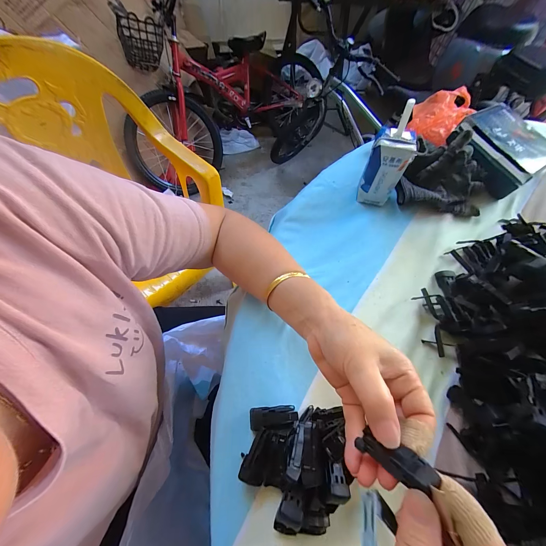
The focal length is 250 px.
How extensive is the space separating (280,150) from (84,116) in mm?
1138

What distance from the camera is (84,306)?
188 millimetres

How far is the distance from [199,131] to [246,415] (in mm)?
1614

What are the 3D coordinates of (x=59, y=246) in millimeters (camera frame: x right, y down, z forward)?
(-145, -18, 169)

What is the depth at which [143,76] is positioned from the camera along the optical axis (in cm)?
136.0

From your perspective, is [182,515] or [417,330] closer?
[417,330]

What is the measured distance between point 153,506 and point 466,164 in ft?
2.465

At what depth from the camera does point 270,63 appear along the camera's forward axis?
1.866 m

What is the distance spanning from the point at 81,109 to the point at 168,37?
33.12 inches

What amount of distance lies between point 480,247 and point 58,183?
492mm

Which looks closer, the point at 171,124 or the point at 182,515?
the point at 182,515

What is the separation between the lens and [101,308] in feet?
0.659

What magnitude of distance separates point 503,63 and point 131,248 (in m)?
2.251

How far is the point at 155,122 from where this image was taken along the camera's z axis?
0.797 meters

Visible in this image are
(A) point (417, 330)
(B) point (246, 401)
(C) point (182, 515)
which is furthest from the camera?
(C) point (182, 515)

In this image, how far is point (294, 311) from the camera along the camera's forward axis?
24.2 centimetres

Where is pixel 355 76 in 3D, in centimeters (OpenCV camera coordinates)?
(72.5, -171.7, 218.2)

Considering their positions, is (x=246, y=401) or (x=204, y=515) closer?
(x=246, y=401)

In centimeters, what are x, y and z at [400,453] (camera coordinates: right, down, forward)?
(7.7, 11.0, 15.2)

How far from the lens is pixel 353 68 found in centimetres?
207.3

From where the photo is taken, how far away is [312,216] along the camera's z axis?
1.286 feet

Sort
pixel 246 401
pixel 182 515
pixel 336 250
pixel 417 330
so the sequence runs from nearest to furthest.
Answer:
1. pixel 246 401
2. pixel 417 330
3. pixel 336 250
4. pixel 182 515

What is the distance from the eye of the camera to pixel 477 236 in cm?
38.8
